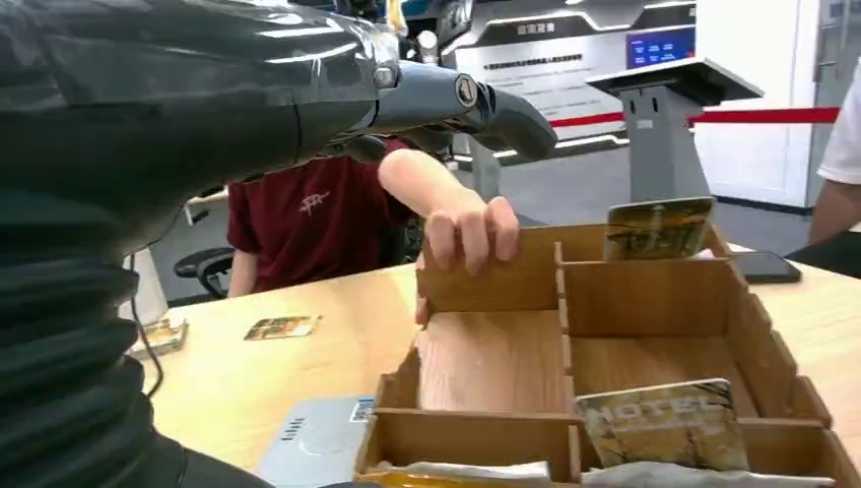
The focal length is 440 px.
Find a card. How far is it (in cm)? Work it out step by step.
Pixel: (656, 229)
Opposite edges: (606, 232), (705, 226)
Apparent size = √((705 - 606)² + (232 - 226)²) = 99 px
Actual size ≈ 5.2 cm
Distance from the camera = focal length × actual size / apparent size = 440 × 5.2 / 99 = 23.1 cm
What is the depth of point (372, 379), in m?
0.400
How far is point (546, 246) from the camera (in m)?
0.310
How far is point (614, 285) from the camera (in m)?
0.270
